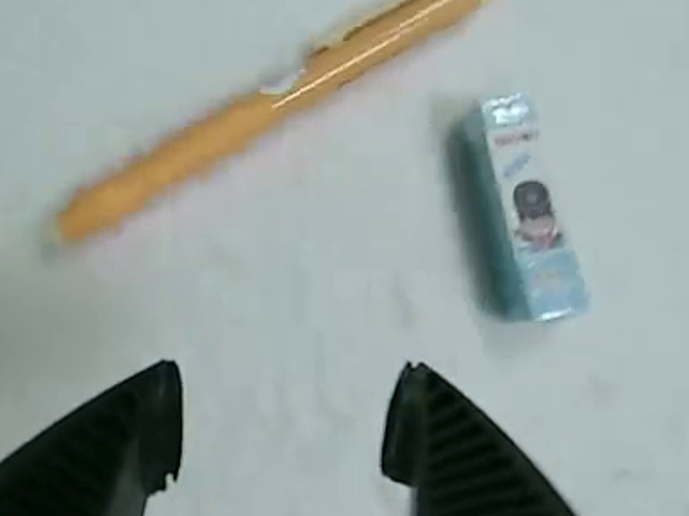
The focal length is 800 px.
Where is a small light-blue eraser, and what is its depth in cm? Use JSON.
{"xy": [539, 279], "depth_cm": 21.5}
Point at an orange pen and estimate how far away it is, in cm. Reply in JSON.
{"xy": [222, 134], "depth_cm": 22.4}
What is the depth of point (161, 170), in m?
0.223
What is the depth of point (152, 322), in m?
0.226
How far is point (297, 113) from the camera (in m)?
0.230
